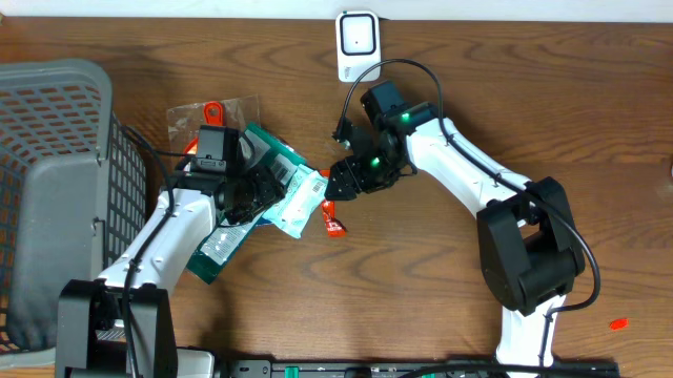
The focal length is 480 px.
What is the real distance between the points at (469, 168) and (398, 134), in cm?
13.4
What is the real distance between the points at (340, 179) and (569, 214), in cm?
38.0
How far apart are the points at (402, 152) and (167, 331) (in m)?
0.382
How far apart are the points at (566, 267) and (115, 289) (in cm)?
45.3
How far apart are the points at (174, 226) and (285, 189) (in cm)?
33.4
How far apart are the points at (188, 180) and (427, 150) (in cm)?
30.9
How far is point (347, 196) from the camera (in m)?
0.789
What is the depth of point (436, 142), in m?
0.605
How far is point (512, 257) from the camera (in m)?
0.489
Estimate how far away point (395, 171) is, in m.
0.770
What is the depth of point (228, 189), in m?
0.646
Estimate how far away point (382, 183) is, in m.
0.807
